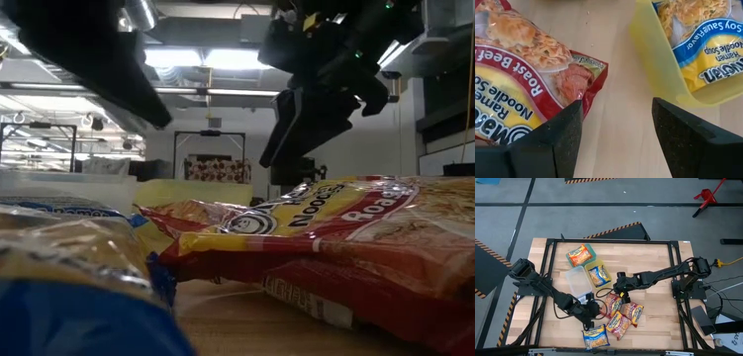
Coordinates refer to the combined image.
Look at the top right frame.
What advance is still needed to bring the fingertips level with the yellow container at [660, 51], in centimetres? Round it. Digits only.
6
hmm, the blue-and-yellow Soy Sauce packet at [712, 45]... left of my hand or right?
right
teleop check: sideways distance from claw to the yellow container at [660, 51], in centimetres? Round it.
4 to the right
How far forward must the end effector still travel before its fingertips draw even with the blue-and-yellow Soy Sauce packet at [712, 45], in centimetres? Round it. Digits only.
9
